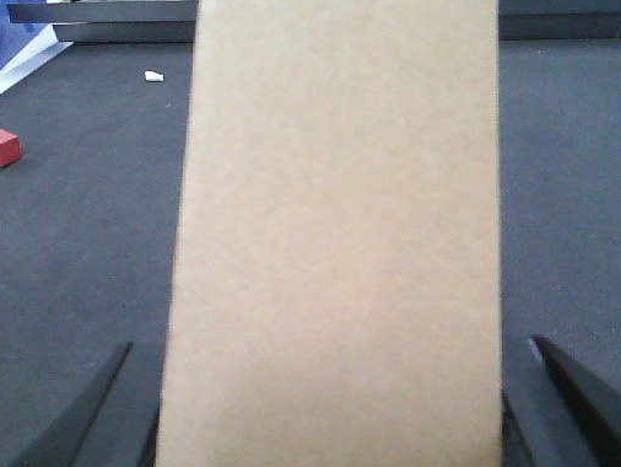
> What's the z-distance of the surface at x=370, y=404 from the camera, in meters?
0.088 m
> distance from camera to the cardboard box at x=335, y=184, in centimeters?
9.2 cm
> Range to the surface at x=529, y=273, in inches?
22.1 in
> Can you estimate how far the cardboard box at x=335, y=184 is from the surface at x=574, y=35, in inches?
37.3 in
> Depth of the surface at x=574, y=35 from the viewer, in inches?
35.6 in
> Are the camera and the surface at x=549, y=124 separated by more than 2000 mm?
no
